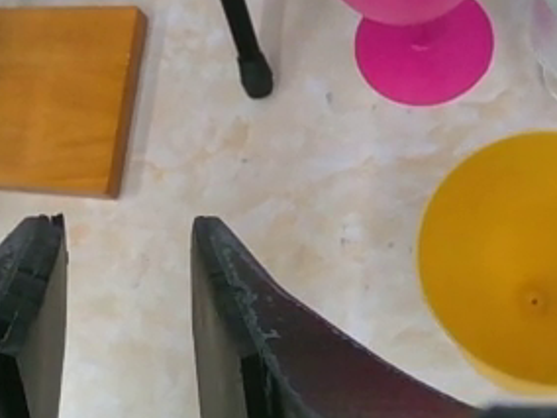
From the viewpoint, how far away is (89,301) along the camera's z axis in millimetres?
497

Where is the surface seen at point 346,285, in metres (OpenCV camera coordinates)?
(0.034, 0.039, 0.468)

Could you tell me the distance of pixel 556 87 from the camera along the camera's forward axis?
0.450m

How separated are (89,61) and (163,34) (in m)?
0.051

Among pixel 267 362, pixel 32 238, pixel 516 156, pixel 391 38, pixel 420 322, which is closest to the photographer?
pixel 267 362

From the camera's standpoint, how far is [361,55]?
0.493 metres

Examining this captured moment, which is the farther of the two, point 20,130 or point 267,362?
point 20,130

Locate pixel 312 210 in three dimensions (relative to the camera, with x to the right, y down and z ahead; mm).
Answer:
(17, 0, 481)

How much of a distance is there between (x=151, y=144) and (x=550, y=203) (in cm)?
25.4

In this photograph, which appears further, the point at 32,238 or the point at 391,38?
the point at 391,38

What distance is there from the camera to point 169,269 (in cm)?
49.1

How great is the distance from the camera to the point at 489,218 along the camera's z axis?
0.326 metres

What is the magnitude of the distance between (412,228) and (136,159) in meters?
0.166

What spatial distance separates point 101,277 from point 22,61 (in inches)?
5.80

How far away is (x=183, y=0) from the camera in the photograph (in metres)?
0.529

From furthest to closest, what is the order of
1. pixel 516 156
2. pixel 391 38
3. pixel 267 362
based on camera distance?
pixel 391 38 → pixel 516 156 → pixel 267 362

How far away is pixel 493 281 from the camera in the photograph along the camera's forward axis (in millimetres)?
335

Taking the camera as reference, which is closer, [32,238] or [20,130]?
[32,238]

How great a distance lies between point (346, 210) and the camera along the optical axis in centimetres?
47.7

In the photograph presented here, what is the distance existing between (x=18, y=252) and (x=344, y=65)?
0.395 meters

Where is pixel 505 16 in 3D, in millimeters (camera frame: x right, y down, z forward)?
(123, -107, 483)

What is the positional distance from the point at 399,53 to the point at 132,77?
0.158m

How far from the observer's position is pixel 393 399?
77 mm
